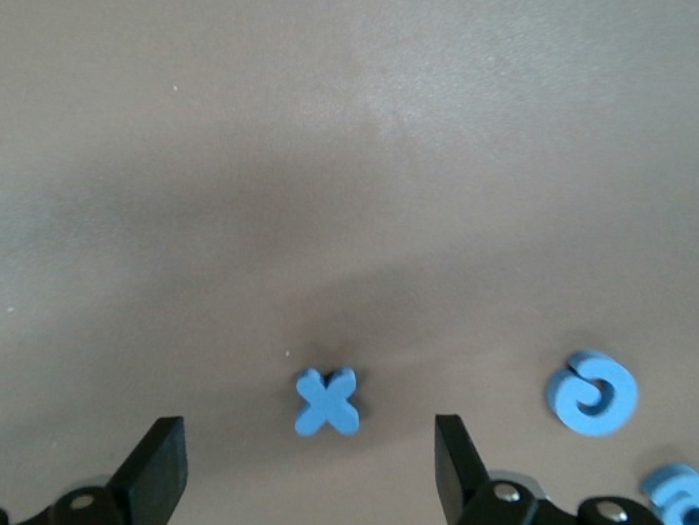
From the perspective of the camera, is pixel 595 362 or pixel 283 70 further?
pixel 595 362

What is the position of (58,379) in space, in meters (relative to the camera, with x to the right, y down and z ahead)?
(-0.113, 0.045, 0.200)

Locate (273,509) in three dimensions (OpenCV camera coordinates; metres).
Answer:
(-0.031, 0.102, 0.216)

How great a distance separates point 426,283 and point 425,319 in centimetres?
1.4

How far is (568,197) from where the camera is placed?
0.191 m

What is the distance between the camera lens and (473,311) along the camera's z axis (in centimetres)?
20.0

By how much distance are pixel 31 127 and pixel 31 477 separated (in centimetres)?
13.8

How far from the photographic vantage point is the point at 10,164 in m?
0.182

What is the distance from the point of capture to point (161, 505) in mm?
134

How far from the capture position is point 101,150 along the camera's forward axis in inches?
7.16

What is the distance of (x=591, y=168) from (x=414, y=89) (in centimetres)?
7.1

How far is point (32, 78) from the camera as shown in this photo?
0.575ft

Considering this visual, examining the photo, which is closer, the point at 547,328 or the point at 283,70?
the point at 283,70

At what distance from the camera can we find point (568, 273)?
7.78 inches

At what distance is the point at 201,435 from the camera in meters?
0.207

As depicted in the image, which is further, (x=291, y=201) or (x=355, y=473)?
(x=355, y=473)

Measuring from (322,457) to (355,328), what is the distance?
0.184 ft

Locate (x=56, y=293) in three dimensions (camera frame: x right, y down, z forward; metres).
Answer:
(-0.110, 0.012, 0.193)

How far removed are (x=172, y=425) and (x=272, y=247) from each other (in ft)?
0.237

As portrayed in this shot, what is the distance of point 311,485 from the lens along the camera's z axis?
0.702ft

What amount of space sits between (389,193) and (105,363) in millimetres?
127
